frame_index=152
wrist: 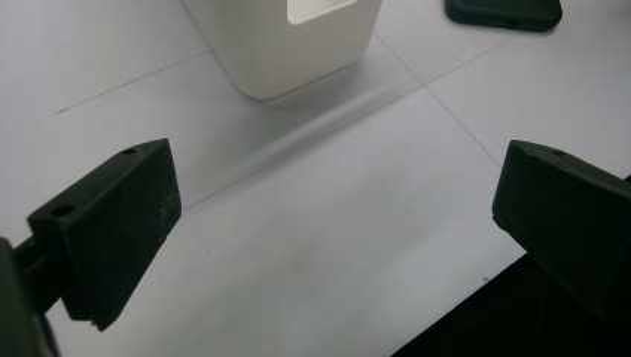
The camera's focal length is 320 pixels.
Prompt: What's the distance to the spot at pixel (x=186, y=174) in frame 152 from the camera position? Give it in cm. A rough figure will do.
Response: 17 cm.

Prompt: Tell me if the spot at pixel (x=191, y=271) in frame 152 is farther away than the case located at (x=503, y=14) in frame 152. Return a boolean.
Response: False

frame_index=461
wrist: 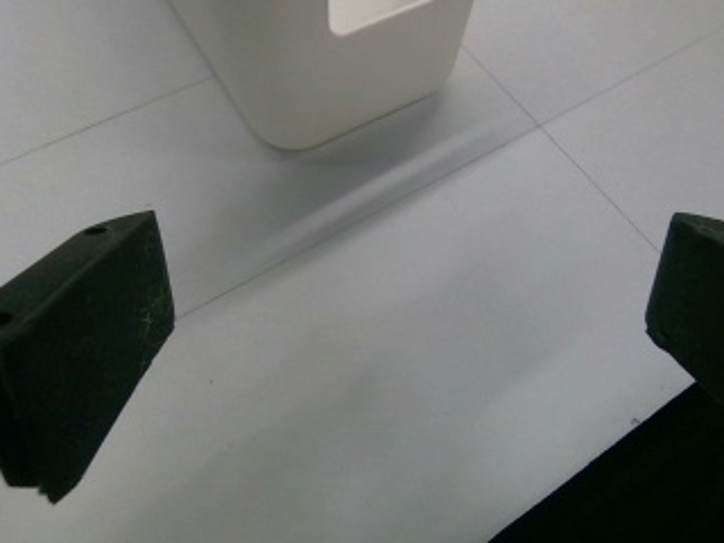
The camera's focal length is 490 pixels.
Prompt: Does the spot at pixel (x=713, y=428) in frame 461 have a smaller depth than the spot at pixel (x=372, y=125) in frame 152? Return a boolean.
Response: True

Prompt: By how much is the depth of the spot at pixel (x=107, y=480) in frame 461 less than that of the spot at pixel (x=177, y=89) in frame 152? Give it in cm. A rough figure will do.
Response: 5 cm.

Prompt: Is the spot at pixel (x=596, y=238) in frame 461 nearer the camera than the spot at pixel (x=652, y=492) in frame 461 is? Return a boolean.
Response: False

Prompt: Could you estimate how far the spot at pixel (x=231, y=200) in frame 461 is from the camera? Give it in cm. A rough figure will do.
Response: 18 cm.

